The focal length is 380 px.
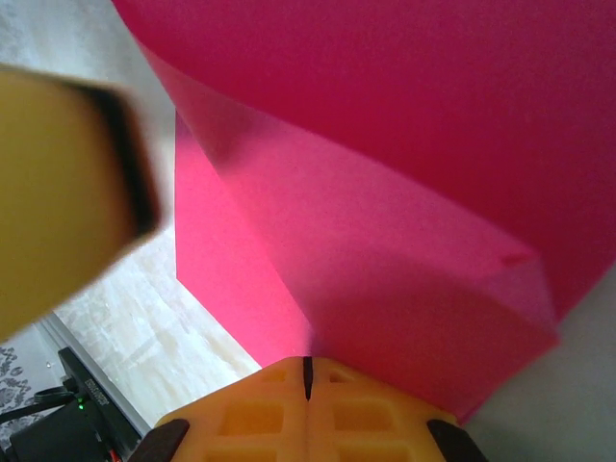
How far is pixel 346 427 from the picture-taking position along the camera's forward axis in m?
0.072

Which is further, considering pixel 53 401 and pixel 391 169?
pixel 53 401

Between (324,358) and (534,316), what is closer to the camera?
(534,316)

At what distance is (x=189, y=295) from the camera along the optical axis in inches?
5.26

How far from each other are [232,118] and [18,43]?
0.540ft

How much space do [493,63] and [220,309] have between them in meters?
0.098

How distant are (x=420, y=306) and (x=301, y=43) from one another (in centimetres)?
4.8

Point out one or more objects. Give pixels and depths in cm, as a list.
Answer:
- sheet (384, 192): 6.2 cm

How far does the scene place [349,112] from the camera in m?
0.061

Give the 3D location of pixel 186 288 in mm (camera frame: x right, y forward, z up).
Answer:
(-43, 132, -19)

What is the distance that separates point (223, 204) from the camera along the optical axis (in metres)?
0.095

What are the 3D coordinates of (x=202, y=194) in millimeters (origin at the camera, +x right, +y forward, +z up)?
(-28, 101, 11)

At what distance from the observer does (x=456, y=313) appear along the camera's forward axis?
2.38 inches

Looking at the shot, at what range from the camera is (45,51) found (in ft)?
0.503

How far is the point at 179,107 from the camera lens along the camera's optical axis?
0.304ft

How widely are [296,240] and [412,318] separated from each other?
28 mm

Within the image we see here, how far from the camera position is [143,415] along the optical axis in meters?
0.250

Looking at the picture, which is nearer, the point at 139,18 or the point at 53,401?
the point at 139,18
